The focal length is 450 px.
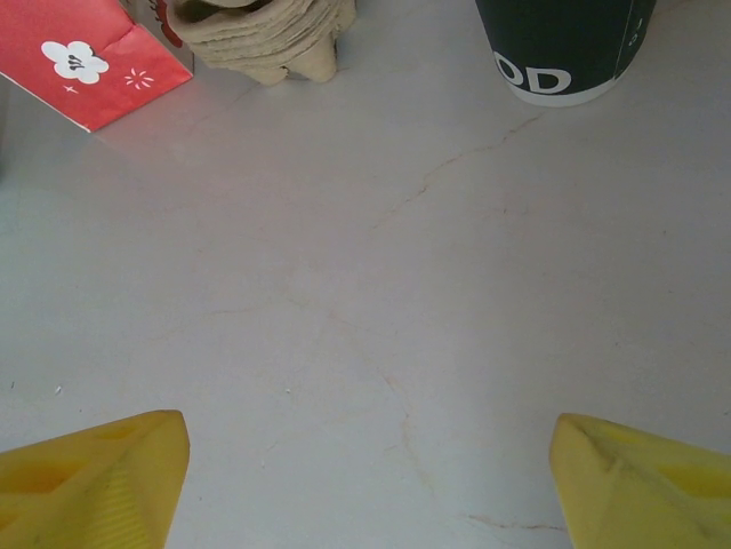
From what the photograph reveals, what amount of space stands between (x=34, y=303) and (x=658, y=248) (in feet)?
1.288

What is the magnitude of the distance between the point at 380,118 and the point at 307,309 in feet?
0.383

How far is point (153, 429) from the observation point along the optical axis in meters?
0.081

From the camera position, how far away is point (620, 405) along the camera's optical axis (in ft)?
0.541

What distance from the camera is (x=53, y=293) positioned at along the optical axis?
0.324 m

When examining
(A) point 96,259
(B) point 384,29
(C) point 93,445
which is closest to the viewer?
(C) point 93,445

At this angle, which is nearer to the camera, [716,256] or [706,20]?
[716,256]

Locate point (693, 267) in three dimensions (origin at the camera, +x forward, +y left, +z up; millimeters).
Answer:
(170, -127, 3)

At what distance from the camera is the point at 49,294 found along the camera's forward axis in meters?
0.326

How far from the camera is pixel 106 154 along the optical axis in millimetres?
357

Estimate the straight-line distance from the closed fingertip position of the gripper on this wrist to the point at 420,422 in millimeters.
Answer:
105

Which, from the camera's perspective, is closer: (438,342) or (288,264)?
(438,342)

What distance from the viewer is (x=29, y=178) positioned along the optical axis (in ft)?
1.289

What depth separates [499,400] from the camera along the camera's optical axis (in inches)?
7.17

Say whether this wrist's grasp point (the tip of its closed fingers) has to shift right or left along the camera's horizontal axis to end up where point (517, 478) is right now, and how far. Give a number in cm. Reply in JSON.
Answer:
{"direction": "right", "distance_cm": 5.8}

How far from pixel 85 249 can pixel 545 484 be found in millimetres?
330

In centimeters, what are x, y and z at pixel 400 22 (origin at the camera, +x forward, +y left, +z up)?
(27.7, -2.3, 15.7)

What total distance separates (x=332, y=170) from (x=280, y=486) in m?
0.167

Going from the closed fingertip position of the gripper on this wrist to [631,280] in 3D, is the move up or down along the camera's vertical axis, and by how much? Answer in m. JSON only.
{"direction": "up", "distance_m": 0.031}

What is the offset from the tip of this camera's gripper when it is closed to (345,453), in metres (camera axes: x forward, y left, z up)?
(0.106, 0.009, -0.046)

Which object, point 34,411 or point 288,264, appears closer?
point 288,264

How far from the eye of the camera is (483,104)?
23.3cm

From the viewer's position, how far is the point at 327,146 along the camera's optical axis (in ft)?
0.874

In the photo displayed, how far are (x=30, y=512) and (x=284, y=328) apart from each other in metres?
0.178

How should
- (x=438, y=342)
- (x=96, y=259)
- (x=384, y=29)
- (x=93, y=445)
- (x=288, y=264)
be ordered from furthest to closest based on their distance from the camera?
(x=96, y=259) > (x=384, y=29) > (x=288, y=264) > (x=438, y=342) > (x=93, y=445)

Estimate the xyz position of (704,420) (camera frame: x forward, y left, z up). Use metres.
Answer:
(0.154, -0.118, -0.050)

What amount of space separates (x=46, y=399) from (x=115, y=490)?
28.0 centimetres
